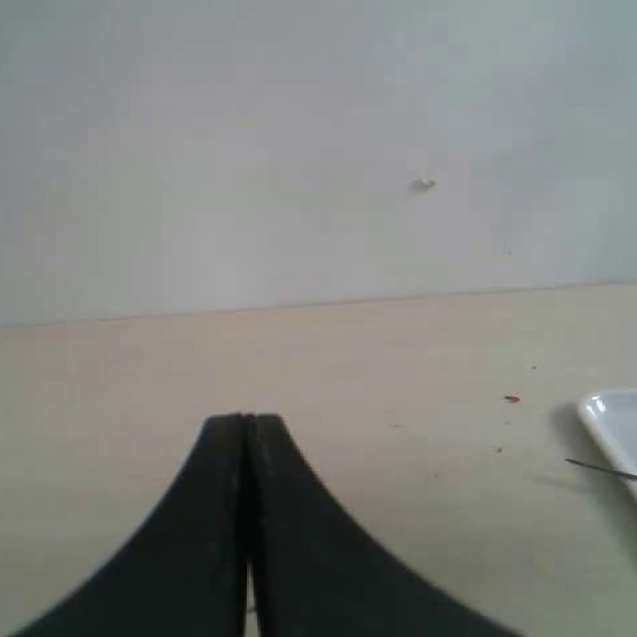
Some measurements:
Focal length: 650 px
<question>Compute the up-down displacement of the thin grey metal skewer at [624, 474] from the gripper's pointing axis in the gripper's frame. I need it in cm.</question>
<answer>Down by 18.3 cm.</answer>
<question>How much lateral travel brings the tool tip in line with the thin grey metal skewer at [624, 474]? I need it in cm.</question>
<answer>Right by 24.4 cm.</answer>
